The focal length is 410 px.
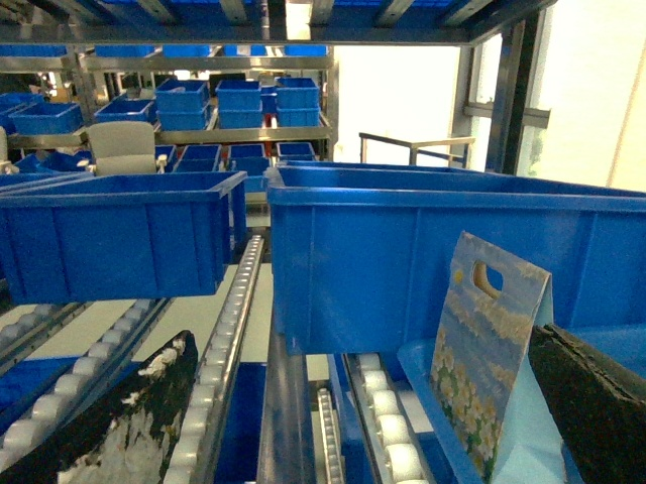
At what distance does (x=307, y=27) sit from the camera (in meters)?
0.861

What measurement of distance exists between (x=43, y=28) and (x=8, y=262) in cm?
52.2

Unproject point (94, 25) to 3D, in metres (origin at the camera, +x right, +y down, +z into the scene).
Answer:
(-0.493, -0.463, 0.828)

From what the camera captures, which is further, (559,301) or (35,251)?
(35,251)

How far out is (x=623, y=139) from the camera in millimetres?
1415

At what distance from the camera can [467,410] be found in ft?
0.999

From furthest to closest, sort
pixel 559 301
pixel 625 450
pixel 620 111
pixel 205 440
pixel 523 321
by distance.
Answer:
pixel 620 111
pixel 559 301
pixel 205 440
pixel 523 321
pixel 625 450

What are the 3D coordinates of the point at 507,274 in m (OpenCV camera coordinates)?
(0.115, 0.016, 0.271)

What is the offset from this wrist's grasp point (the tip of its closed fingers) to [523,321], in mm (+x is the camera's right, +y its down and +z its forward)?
(107, 21, 149)

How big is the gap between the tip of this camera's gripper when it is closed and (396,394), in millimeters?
329

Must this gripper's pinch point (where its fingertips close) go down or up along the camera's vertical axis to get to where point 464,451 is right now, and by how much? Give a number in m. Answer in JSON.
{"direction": "down", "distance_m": 0.113}

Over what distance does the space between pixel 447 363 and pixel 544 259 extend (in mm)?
168

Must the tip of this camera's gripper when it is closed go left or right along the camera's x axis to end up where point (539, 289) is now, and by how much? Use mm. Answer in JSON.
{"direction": "right", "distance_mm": 112}

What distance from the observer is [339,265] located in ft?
1.273

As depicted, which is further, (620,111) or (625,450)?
(620,111)

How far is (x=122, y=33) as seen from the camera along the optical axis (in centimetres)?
83.0

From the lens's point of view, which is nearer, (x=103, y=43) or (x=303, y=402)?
(x=303, y=402)

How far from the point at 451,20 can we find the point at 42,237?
0.856 metres

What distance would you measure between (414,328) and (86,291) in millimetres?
512

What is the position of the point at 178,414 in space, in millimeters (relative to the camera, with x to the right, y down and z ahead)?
(-35, 36, 89)

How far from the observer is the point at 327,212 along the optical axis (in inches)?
14.53

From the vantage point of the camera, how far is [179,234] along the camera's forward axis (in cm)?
62.1

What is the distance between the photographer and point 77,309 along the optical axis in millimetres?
682

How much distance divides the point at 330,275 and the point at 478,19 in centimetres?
76.1

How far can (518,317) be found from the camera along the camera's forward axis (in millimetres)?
254

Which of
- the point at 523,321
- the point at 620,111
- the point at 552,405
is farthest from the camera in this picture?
the point at 620,111

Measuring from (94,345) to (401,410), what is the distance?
14.92 inches
